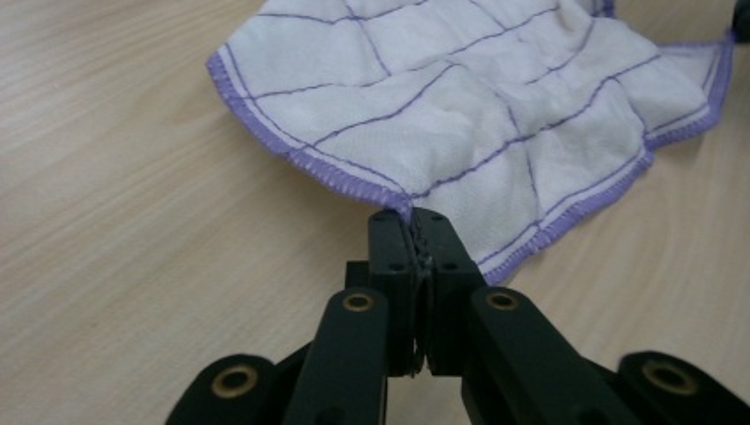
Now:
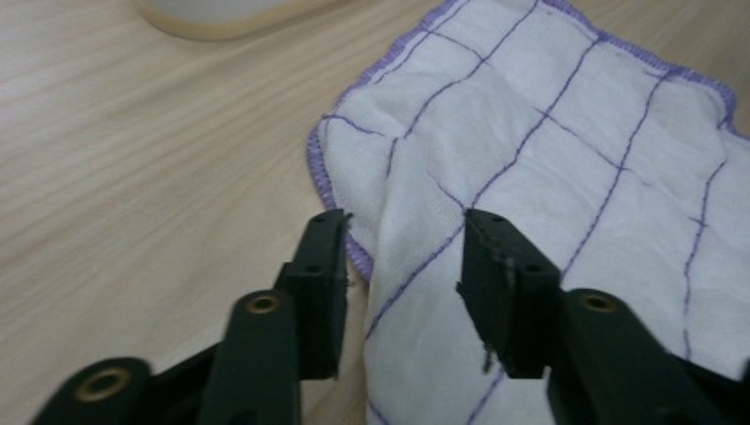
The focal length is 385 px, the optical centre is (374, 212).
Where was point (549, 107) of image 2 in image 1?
out of view
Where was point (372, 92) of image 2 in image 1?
out of view
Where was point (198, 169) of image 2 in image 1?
[205, 31]
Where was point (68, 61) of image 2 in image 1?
out of view
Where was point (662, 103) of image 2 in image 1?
out of view
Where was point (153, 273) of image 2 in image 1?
[177, 83]
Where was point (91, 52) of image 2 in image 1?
out of view
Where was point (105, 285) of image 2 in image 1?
[146, 89]
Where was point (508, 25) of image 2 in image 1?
out of view
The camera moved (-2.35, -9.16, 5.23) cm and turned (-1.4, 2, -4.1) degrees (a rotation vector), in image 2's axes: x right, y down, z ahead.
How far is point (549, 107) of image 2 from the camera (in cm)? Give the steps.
Match in image 1: out of view, so can't triangulate
Estimated depth ≈ 20.3 cm
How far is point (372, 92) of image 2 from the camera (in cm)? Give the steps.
Match in image 1: out of view, so can't triangulate
Estimated depth ≈ 18.3 cm
